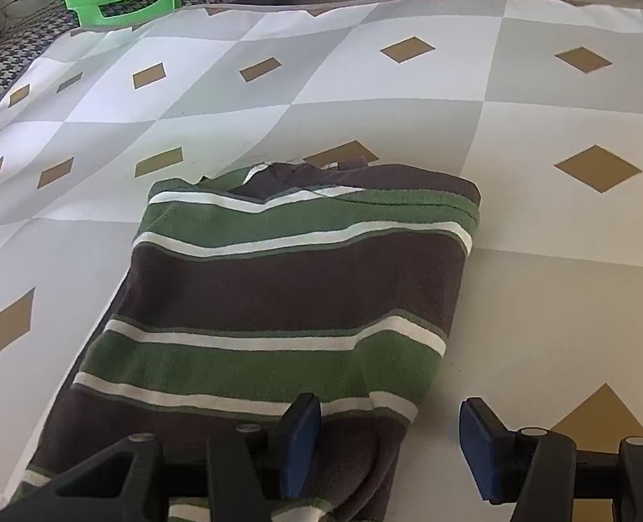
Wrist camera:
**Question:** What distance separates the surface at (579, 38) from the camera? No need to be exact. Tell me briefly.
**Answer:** Roughly 16 in from the viewpoint.

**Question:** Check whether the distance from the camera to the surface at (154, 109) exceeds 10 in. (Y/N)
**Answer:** Y

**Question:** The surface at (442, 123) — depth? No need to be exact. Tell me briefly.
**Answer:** Close to 13 in.

